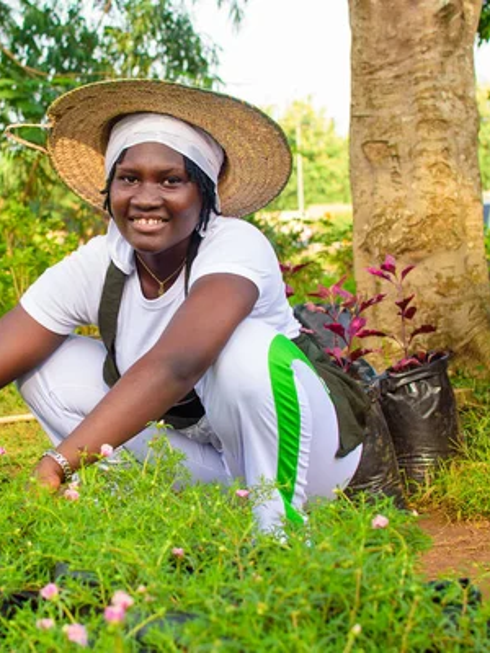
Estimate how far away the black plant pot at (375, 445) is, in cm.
330.5
